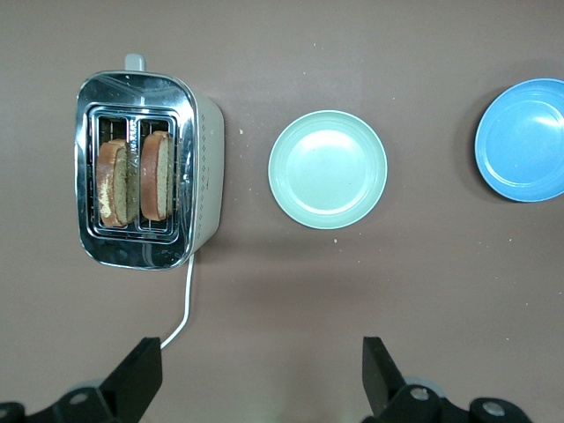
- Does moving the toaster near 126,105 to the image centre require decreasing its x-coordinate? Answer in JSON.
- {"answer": "no"}
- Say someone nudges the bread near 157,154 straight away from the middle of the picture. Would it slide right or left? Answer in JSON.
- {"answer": "left"}
